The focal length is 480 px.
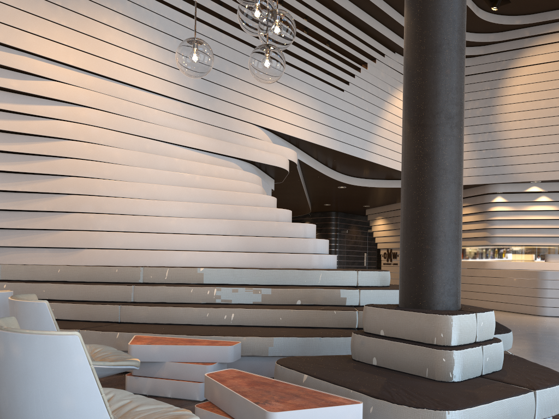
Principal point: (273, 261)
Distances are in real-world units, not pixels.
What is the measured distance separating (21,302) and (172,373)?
4.08ft

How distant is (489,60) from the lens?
10038mm

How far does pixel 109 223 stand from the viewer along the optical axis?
4929 mm

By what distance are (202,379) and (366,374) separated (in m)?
1.23

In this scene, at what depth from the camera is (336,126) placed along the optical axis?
8101mm

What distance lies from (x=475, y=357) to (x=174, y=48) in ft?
15.9

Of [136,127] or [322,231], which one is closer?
[136,127]

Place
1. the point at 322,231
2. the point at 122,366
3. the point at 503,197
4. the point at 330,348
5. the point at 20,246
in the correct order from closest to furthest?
the point at 122,366, the point at 330,348, the point at 20,246, the point at 503,197, the point at 322,231

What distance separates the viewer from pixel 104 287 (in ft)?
15.4

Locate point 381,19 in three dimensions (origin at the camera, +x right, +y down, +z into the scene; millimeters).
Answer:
(1948, -4385, 8729)

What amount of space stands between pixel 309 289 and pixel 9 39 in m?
3.58

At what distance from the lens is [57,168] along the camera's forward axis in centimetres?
477

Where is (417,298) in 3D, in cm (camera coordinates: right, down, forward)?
(88, 23, 293)

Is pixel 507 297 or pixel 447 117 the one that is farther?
pixel 507 297

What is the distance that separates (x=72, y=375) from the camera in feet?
4.78

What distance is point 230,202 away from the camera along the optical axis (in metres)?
5.63

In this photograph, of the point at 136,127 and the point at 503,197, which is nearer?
the point at 136,127

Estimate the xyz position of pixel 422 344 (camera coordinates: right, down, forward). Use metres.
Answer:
(0.84, 0.47, 2.72)

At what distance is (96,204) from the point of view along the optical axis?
4.90m

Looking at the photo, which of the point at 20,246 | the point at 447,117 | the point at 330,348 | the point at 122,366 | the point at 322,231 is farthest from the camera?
the point at 322,231

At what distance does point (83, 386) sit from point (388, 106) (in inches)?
358

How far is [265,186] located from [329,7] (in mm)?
3424

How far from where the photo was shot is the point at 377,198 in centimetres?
1278
